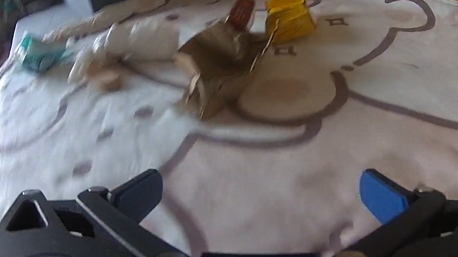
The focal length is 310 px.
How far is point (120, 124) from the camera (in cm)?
26.2
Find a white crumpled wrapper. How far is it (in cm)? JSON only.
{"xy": [133, 45], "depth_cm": 34.5}
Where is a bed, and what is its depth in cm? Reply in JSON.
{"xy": [400, 139], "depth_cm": 20.4}
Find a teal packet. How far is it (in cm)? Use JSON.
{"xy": [37, 55], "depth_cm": 36.1}
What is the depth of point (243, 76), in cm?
27.5
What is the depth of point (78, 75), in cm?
32.4
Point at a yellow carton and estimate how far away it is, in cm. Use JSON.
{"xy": [290, 19], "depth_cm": 33.6}
